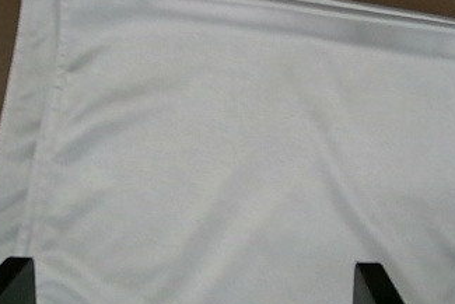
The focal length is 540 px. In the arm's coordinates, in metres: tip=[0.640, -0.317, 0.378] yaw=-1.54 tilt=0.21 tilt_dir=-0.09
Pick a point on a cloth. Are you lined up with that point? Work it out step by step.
Cloth: pixel (212, 144)
Spot straight below the gripper: (211, 190)
Gap right in the image: about 0.000 m
Gap up in the image: about 0.046 m
Image right, in the arm's axes = (cos(yaw), sin(yaw)) = (cos(-1.54), sin(-1.54)) = (0.031, -1.000)
Image up, in the arm's axes = (-sin(yaw), cos(yaw)) = (1.000, 0.031)
Move = gap right * image right + gap up * image up = 0.000 * (0.031, -1.000) + 0.046 * (1.000, 0.031) = (0.046, 0.001) m
Target = tip + move = (0.640, -0.317) + (0.046, 0.001) = (0.686, -0.316) m
Length of the move = sqrt(0.046^2 + 0.001^2) = 0.046 m
Lined up (within 0.02 m)? 0.046 >= 0.02, so no
